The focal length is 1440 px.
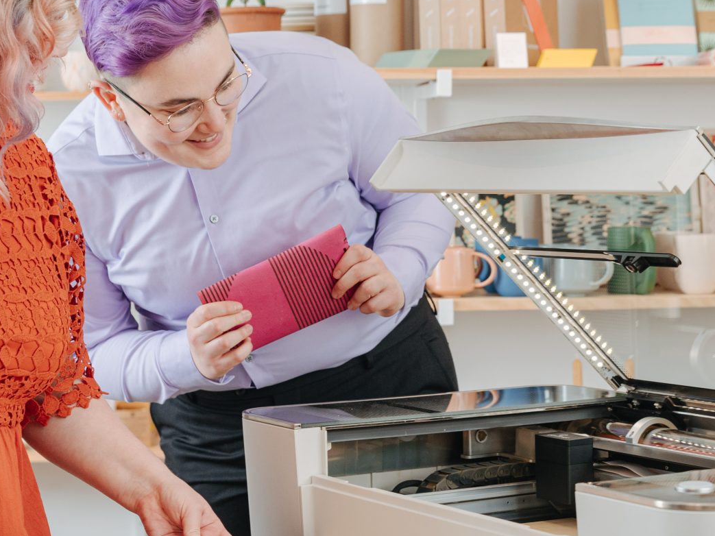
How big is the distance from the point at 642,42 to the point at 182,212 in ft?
5.37

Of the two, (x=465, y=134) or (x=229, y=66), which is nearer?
(x=465, y=134)

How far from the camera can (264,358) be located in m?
1.96

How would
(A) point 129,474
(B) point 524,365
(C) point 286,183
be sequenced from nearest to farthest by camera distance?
(A) point 129,474, (C) point 286,183, (B) point 524,365

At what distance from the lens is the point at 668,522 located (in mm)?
1007

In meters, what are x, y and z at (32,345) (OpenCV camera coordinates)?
(-0.32, 0.08, 1.45)

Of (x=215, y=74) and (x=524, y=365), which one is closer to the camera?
(x=215, y=74)

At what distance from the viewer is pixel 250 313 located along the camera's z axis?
5.78ft

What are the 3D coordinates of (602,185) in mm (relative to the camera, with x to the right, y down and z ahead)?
(198, -67, 1155)

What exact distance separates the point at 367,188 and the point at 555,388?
0.49 meters

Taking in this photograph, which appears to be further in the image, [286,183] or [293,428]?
[286,183]

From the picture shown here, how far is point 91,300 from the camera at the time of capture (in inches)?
80.7

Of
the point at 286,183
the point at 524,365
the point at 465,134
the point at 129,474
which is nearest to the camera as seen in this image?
the point at 465,134

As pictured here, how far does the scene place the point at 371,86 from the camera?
6.73 ft

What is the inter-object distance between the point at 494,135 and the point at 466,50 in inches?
71.9

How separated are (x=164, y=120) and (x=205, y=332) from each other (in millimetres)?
259

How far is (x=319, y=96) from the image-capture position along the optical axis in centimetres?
198

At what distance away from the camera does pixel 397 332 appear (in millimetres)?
2077

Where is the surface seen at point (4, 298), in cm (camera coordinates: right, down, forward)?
(-35, 3, 142)

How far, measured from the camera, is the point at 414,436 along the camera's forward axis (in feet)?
4.92

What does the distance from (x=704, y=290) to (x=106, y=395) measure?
1.12 meters

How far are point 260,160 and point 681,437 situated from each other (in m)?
0.73

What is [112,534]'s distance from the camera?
4020 mm
